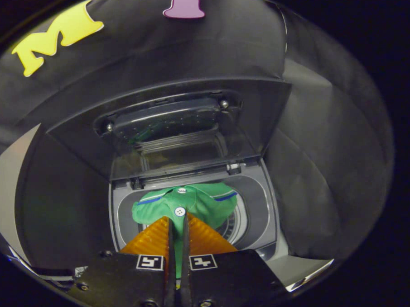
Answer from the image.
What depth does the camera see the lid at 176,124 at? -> Close to 20.2 cm.
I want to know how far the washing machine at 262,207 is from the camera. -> 30.1 cm or so.
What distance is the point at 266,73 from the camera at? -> 47.1 cm from the camera.
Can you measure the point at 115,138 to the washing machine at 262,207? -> It's about 33.9 cm.
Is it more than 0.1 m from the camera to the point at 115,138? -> Yes.
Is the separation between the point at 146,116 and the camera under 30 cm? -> Yes.
